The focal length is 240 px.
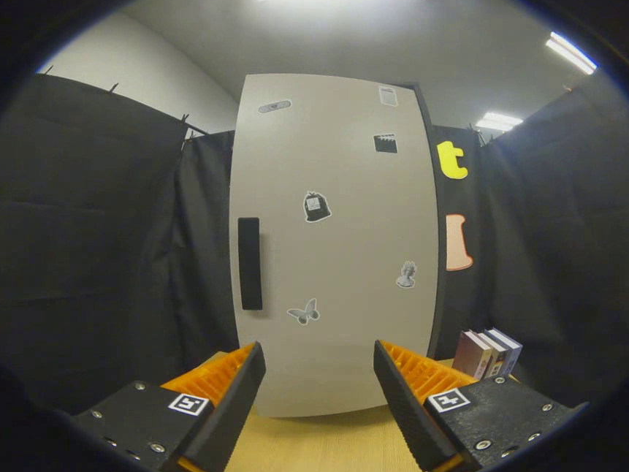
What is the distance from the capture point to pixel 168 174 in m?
1.18

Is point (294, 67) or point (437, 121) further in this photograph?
point (437, 121)

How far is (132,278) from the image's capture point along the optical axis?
34.13 inches

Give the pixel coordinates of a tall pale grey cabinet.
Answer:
(334, 242)

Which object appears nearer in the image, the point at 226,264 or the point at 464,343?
the point at 464,343

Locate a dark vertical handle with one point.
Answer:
[249,264]

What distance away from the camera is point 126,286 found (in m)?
0.82

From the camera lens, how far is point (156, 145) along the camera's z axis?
1058 mm

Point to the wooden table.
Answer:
(323, 454)

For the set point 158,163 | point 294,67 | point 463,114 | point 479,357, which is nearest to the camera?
point 479,357

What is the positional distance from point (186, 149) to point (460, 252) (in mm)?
1749

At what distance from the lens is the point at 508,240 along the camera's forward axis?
37.71 inches

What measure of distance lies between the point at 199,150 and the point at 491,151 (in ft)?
6.02

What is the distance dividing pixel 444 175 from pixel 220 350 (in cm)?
162.0

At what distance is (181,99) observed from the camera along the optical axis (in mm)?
1481

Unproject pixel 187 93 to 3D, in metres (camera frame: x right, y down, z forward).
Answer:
(-1.140, -1.464, 1.537)

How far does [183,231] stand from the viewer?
1130mm

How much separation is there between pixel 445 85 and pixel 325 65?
4.302ft

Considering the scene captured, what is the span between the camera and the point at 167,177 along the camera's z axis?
1173 millimetres

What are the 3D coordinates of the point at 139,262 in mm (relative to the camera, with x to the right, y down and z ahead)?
(-848, 138, 930)
